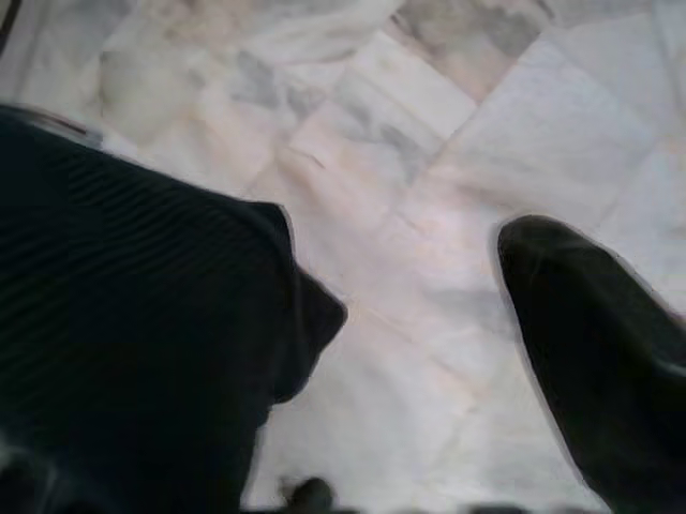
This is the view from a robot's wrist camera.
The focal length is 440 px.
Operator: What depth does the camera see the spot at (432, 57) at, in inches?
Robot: 37.1
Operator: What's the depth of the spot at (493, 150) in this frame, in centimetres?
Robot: 85.0
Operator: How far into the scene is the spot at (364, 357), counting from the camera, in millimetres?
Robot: 739
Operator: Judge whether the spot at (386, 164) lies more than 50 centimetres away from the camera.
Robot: Yes
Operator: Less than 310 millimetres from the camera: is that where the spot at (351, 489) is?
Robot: No
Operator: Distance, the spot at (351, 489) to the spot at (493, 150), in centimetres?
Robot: 66.0
